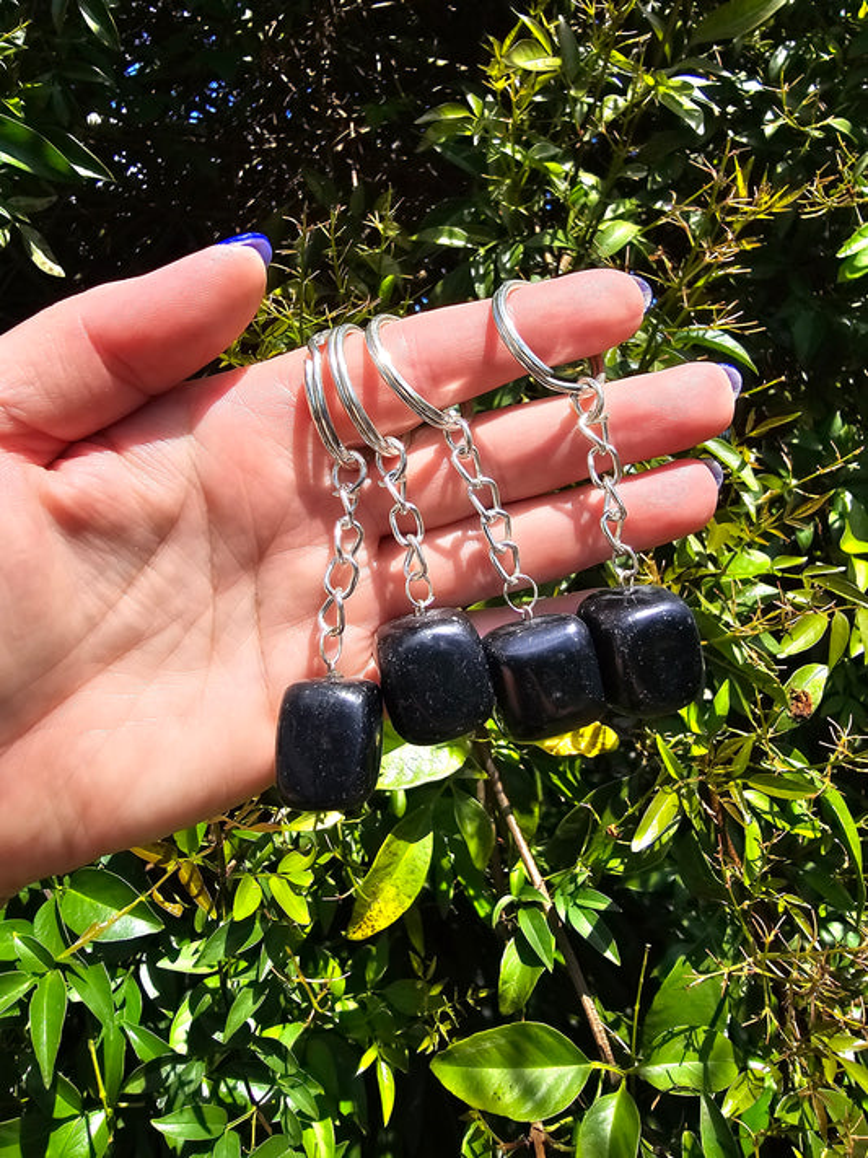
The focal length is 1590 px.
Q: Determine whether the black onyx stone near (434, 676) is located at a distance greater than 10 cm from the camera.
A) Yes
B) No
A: A
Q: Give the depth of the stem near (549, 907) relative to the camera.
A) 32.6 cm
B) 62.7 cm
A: A
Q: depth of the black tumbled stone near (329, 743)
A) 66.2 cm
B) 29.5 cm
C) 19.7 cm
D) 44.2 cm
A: B
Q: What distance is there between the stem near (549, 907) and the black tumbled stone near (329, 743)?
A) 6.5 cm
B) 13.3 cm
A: A
